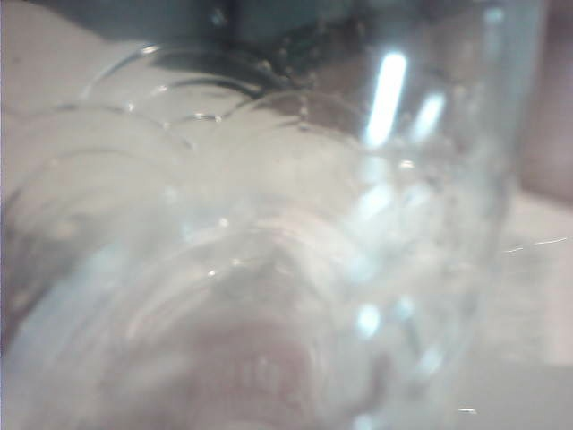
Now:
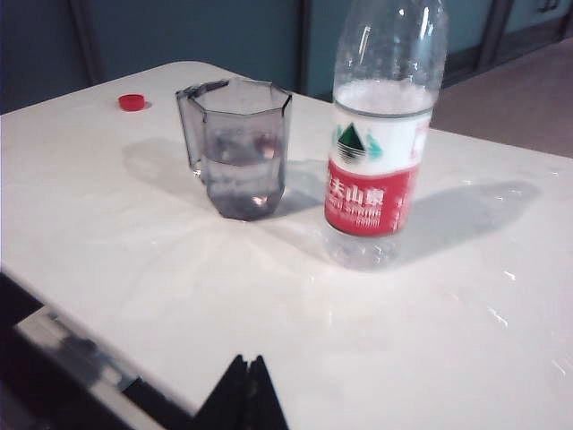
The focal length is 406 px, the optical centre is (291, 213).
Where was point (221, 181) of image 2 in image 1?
out of view
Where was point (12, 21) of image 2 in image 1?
out of view
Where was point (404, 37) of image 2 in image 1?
out of view
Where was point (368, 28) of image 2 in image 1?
out of view
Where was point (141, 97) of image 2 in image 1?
out of view
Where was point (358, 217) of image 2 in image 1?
out of view
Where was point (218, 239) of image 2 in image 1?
out of view
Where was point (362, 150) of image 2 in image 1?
out of view
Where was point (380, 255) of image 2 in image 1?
out of view
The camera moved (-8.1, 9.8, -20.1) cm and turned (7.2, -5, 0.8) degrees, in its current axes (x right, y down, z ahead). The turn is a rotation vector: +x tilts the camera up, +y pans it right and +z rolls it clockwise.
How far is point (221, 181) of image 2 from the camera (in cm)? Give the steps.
Same point in image 1: out of view, so can't triangulate
Estimated depth ≈ 33.2 cm
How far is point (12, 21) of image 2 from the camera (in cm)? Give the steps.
Same point in image 1: out of view, so can't triangulate
Estimated depth ≈ 118.0 cm
